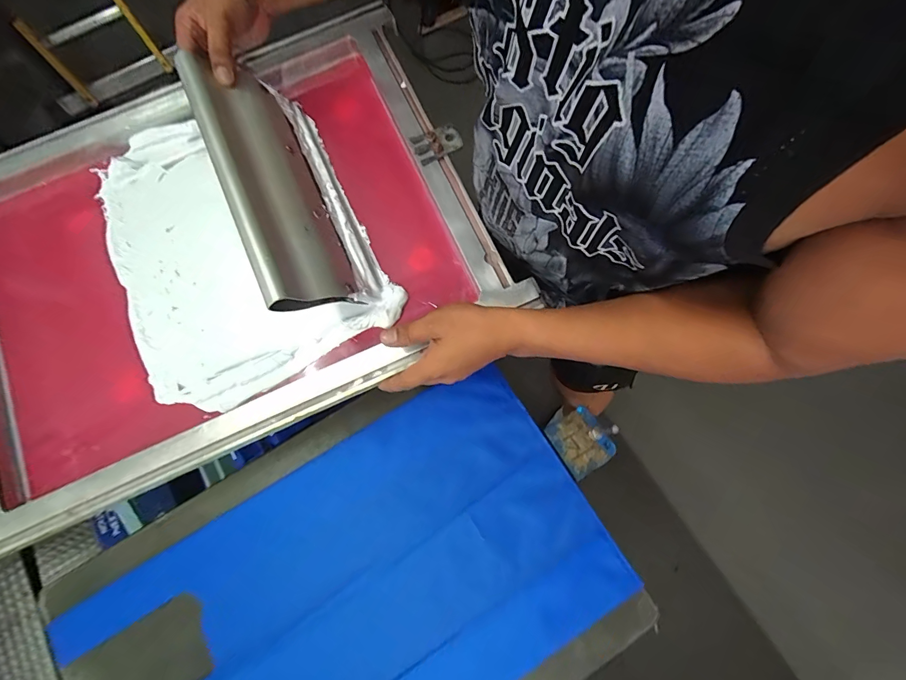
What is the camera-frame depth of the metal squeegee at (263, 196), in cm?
44.4
